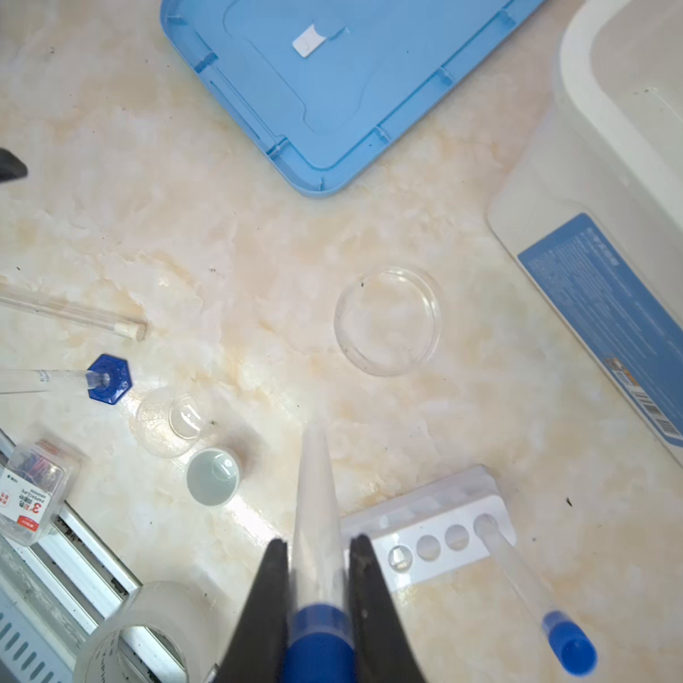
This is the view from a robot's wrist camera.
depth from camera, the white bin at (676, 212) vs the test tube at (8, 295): closer
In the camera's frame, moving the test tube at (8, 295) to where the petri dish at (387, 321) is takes 35.7 centimetres to the right, 2.5 centimetres down and 2.5 centimetres back.
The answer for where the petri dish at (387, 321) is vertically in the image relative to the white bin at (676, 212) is down.
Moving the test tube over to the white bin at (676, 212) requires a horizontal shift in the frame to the right.
